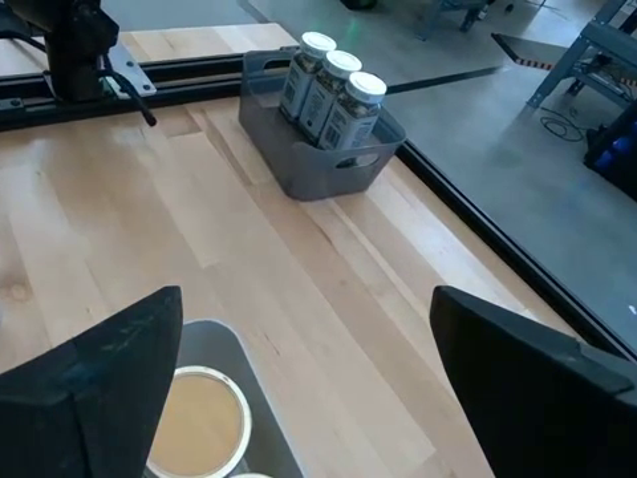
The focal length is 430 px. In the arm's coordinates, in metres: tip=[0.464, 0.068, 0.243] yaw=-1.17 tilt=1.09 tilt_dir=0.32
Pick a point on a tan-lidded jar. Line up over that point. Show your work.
Tan-lidded jar: pixel (197, 418)
Spot straight below the gripper: (244, 458)
Error right in the picture ≈ -0.025 m
Error up in the picture ≈ 0.018 m
Picture right, in the arm's axes = (cos(yaw), sin(yaw)) = (cos(-1.17), sin(-1.17)) = (0.390, -0.921)
Picture up, in the arm's axes = (-sin(yaw), cos(yaw)) = (0.921, 0.390)
Move = error right * picture right + error up * picture up = -0.025 * (0.390, -0.921) + 0.018 * (0.921, 0.390) = (0.007, 0.030) m
Goal = tip + move = (0.464, 0.068) + (0.007, 0.030) = (0.471, 0.098) m
Length of the move = sqrt(0.007^2 + 0.030^2) = 0.031 m
Lined up before the move (within 0.02 m)? 0.031 >= 0.02, so no
